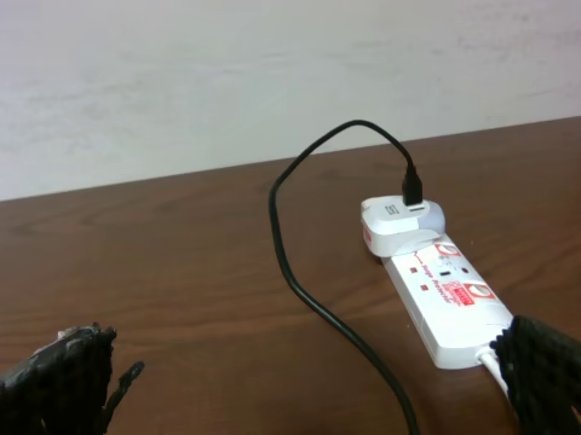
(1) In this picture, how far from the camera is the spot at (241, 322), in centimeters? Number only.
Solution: 33.1
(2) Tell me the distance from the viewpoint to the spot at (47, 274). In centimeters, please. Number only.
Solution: 42.7
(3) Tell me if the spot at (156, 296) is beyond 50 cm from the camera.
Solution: no
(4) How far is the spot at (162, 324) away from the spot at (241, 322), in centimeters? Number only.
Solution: 7.0
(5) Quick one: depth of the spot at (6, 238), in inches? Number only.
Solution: 20.0
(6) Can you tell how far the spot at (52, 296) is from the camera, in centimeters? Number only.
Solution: 39.3
